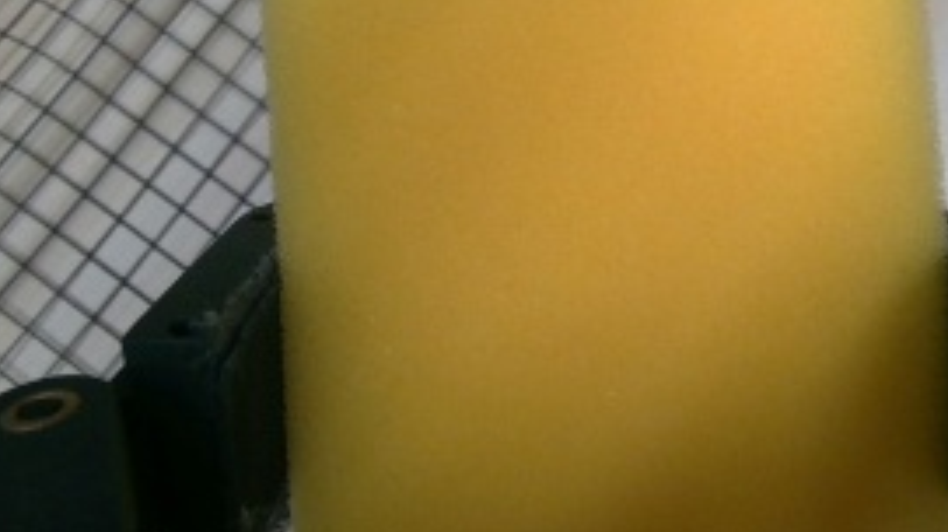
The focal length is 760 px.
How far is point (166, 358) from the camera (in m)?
0.065
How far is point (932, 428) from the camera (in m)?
0.077
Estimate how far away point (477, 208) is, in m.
0.075
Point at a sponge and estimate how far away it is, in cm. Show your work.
Pixel: (610, 243)
Edge pixels: (285, 266), (942, 228)
Size in the image = sqrt((942 - 285)**2 + (266 - 228)**2) = 658 px
Actual size ~ 6.7 cm
Distance = focal length * actual size / size in the image = 760 * 6.7 / 658 = 7.7 cm
